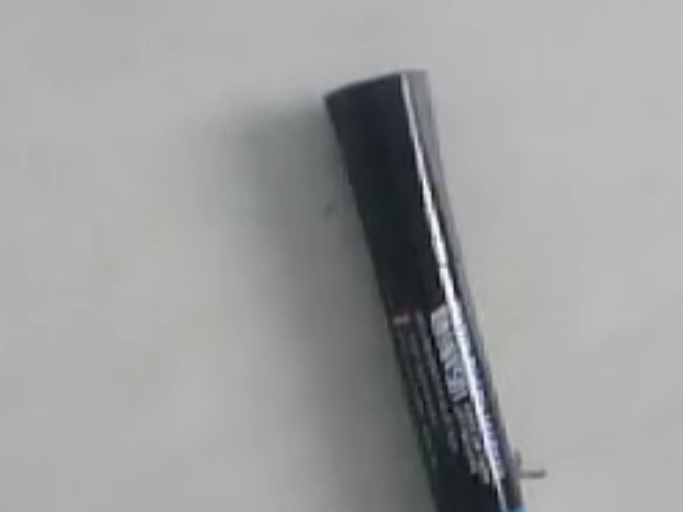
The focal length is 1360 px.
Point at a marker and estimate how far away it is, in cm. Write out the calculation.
Pixel: (385, 123)
Edge pixels: (436, 505), (517, 485)
Span in the image = √((517 − 436)² + (505 − 485)²) = 83 px
Real span ≈ 1.4 cm
Distance from the camera = focal length × real span / span in the image = 1360 × 1.4 / 83 = 22.9 cm
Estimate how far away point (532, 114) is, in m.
0.23
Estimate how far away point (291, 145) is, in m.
0.23
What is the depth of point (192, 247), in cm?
22.5
